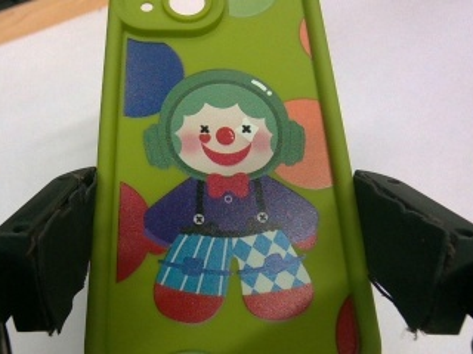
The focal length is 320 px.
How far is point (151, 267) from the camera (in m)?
0.079
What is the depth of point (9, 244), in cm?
6.1
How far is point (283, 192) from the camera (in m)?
0.085
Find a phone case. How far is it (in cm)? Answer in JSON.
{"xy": [228, 183], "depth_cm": 8.5}
